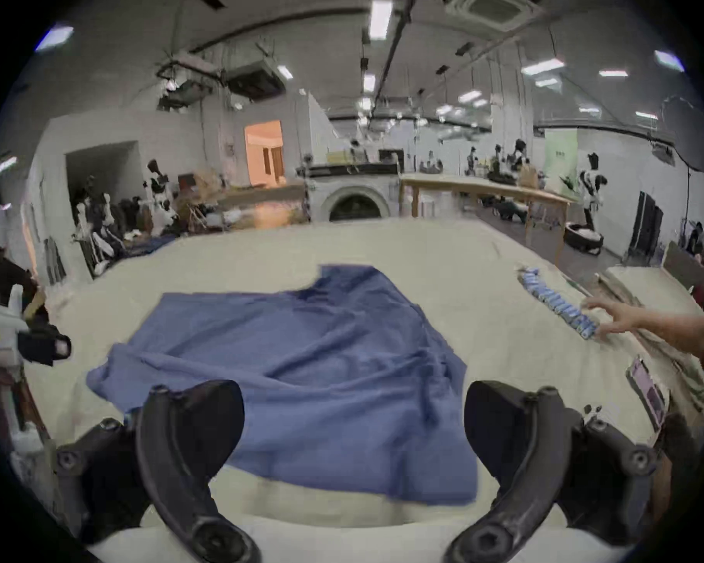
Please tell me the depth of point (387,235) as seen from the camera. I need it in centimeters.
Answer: around 77 centimeters
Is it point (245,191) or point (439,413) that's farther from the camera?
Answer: point (245,191)
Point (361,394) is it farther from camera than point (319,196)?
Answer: no
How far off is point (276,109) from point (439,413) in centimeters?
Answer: around 695 centimeters
